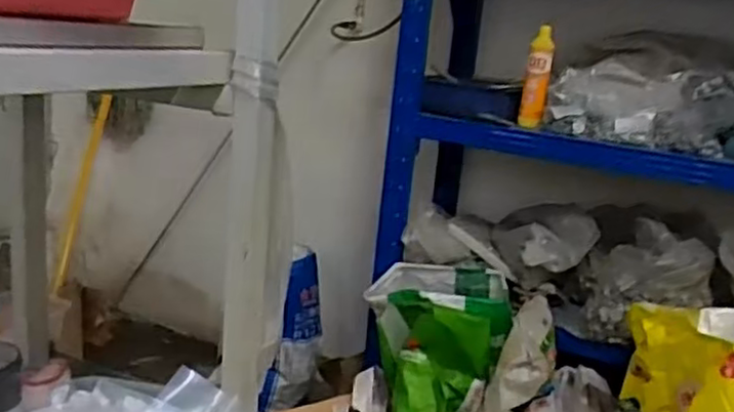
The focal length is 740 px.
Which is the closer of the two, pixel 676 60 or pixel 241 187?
pixel 241 187

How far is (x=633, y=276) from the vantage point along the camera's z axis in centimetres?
163.3

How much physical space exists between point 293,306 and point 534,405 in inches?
33.14

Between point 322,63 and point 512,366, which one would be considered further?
point 322,63

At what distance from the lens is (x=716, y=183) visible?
65.35 inches

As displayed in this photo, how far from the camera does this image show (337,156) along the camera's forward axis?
2403 millimetres

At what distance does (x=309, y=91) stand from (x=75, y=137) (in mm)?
800

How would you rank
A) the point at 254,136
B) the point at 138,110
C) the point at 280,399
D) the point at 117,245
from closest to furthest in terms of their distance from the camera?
the point at 254,136 → the point at 280,399 → the point at 138,110 → the point at 117,245

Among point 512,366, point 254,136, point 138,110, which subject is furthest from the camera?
point 138,110

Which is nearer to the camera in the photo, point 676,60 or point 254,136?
point 254,136

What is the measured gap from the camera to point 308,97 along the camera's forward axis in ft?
7.87

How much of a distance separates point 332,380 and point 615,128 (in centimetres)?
104.3

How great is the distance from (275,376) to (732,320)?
1298 mm

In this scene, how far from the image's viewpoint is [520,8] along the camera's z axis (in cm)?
201.1

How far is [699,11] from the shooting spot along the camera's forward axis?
174.3 centimetres

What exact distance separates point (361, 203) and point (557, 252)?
2.533ft

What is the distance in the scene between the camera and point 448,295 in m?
1.72

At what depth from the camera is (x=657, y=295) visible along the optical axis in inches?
63.79

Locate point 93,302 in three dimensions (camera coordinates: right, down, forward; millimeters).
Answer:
(-862, 306, 2337)

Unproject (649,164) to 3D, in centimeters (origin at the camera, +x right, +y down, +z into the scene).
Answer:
(67.0, -9.8, 175.8)

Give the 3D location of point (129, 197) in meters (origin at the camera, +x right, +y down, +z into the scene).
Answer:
(-0.858, -0.032, 2.680)

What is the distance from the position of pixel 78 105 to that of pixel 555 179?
60.38 inches

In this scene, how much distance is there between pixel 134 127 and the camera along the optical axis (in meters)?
2.53
